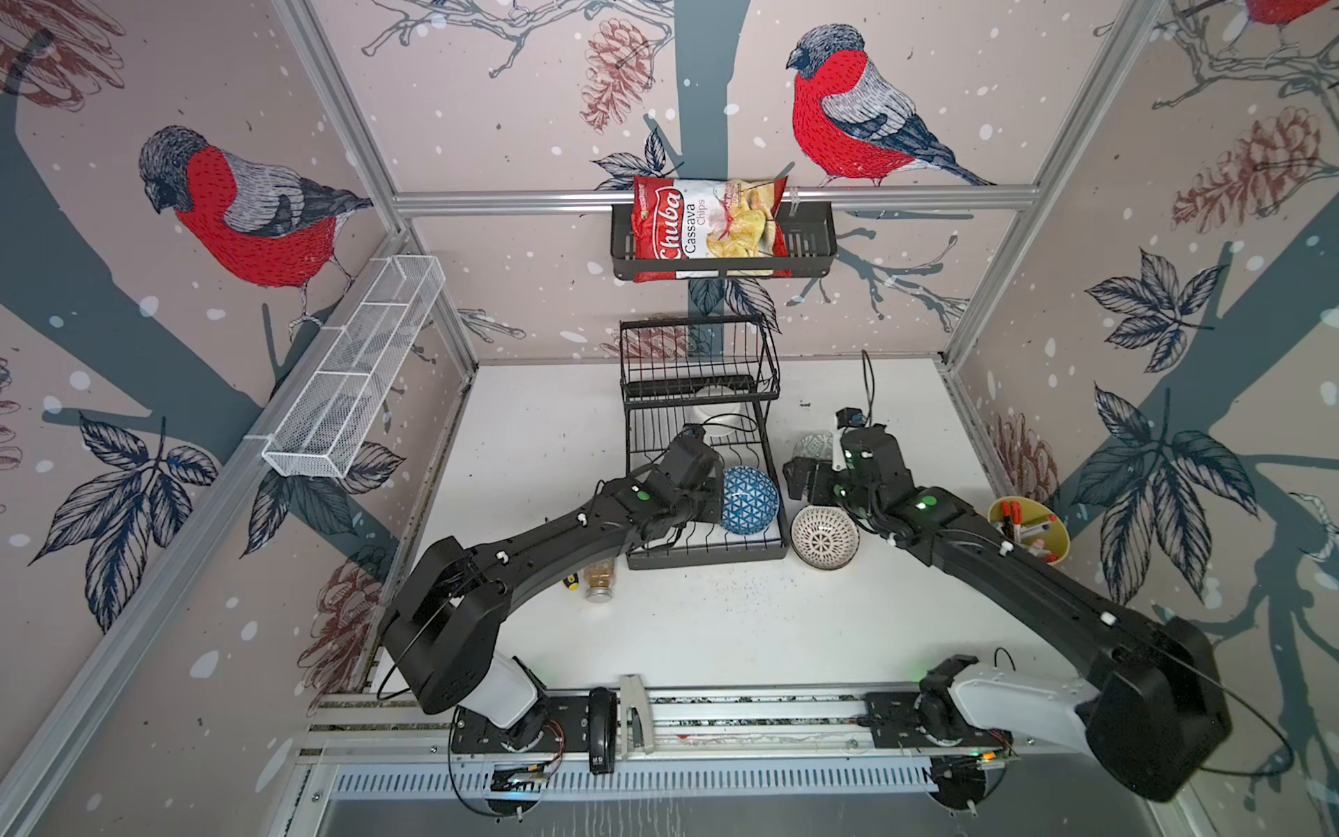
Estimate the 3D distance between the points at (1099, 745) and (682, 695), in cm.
52.3
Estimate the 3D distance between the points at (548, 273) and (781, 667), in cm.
88.4
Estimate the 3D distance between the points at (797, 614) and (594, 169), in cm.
86.1
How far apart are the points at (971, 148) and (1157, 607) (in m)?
0.789
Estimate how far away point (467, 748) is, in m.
0.726
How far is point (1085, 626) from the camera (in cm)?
44.2
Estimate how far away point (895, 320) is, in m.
1.199
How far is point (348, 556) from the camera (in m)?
0.850
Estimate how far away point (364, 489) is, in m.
0.892
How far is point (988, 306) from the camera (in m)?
1.129
